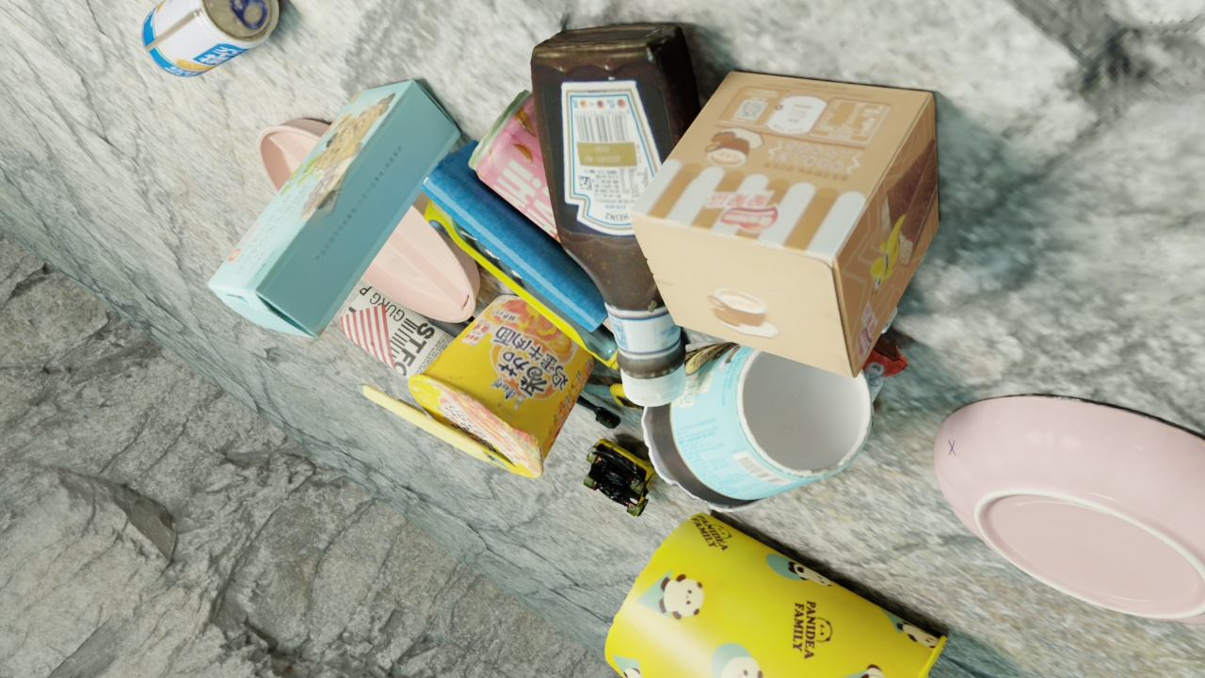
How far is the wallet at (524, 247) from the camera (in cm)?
53.7
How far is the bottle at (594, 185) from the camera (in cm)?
43.6
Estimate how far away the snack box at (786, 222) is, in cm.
37.4
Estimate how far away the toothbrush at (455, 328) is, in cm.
82.7
